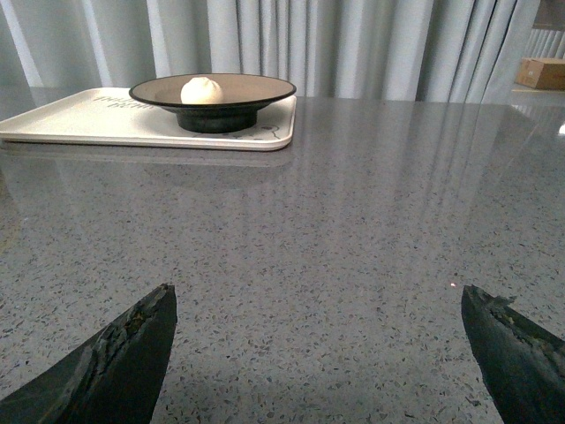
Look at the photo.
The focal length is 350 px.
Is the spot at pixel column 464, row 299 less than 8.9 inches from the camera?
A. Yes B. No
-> A.
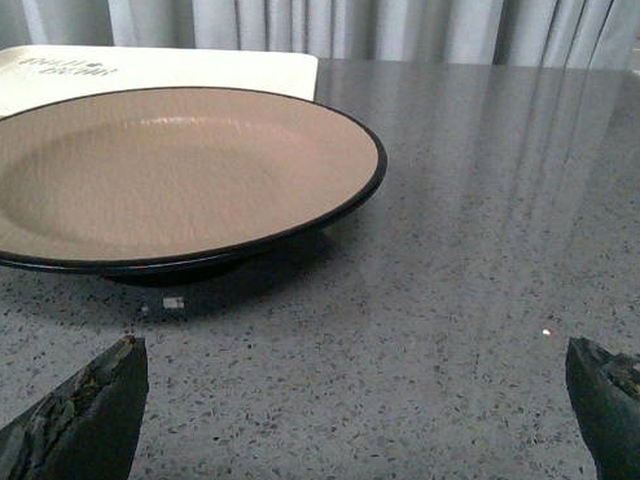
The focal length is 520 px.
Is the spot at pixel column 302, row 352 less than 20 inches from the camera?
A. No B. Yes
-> B.
